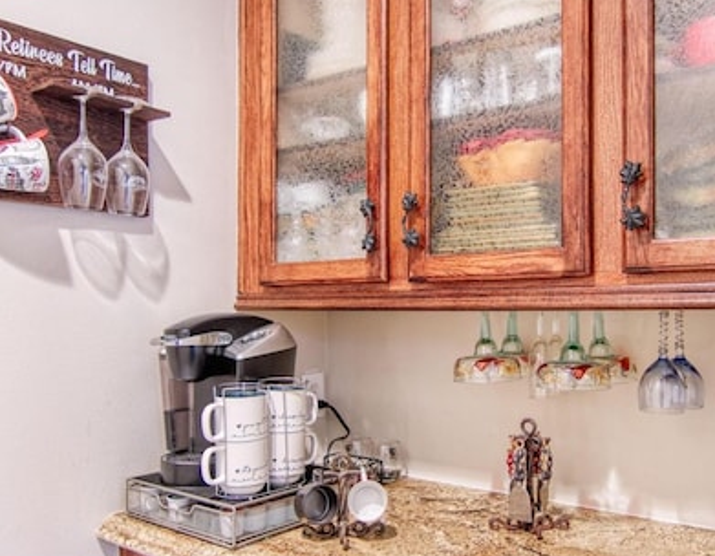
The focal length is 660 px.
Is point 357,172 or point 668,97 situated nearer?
point 668,97

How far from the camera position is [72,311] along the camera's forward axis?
1.44m

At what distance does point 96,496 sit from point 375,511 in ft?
2.02

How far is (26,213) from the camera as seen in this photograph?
1391 millimetres

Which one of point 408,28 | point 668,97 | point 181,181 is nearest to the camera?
point 668,97

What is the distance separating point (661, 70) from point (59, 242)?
1197 mm

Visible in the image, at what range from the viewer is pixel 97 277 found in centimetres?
148

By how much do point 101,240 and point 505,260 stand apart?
0.87 m

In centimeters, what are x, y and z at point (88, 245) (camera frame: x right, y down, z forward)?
(-56, -6, 147)

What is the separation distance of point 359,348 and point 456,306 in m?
0.61

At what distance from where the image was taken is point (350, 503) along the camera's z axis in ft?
4.26

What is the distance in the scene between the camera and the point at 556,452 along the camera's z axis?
1.47 m

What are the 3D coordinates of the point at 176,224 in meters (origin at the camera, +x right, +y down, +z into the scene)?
(-0.42, -0.12, 1.63)

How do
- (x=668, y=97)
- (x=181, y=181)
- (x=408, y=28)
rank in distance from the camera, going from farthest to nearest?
(x=181, y=181)
(x=408, y=28)
(x=668, y=97)

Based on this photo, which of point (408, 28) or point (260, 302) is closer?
point (408, 28)

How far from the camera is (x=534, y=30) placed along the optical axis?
1.21 metres

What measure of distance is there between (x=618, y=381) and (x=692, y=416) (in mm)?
159

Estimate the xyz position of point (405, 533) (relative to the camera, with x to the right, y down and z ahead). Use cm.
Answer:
(10, 51, 130)

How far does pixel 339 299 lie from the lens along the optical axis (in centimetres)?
149

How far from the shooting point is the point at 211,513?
130cm

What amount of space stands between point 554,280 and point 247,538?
2.50ft

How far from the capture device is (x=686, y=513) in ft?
4.20

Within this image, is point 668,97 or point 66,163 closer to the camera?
point 668,97
